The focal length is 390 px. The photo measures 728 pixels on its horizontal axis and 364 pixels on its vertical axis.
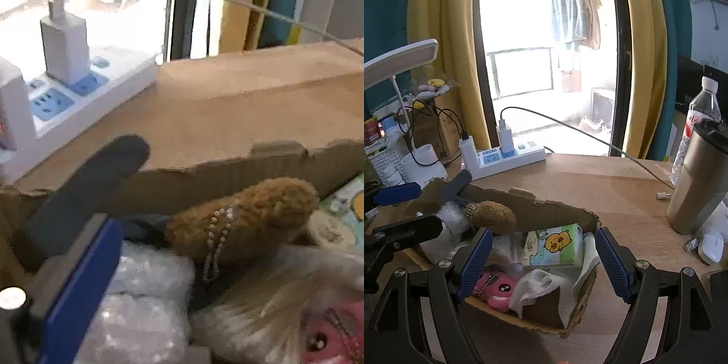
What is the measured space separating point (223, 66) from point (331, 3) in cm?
90.7

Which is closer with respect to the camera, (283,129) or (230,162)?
(230,162)

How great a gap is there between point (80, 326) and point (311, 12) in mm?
1270

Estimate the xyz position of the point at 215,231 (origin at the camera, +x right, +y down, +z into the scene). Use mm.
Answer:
(15, 23, 179)

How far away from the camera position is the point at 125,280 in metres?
0.164

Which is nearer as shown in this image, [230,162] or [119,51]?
[230,162]

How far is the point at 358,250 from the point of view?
8.01 inches

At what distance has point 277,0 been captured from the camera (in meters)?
0.993

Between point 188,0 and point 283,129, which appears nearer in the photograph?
point 283,129

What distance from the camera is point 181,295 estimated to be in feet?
0.573

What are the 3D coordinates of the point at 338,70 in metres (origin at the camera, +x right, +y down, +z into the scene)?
(0.180, -0.127, 0.407)

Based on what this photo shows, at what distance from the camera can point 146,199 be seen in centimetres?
20.5

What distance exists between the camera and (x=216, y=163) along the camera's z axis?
0.205 metres

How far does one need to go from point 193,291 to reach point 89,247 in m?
0.109

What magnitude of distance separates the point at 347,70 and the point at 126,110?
26.1cm

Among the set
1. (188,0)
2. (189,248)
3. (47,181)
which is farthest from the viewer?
(188,0)

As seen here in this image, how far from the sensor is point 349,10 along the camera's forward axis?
4.097 ft

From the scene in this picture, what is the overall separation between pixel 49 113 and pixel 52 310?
0.778ft

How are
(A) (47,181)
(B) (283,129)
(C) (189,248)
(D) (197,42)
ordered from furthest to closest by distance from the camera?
(D) (197,42) > (B) (283,129) > (A) (47,181) > (C) (189,248)

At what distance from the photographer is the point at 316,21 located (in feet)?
3.734

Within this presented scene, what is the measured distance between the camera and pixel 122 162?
18.8cm

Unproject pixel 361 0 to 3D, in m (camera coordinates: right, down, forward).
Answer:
(0.679, -0.689, 1.248)

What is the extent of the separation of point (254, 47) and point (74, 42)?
0.826 m
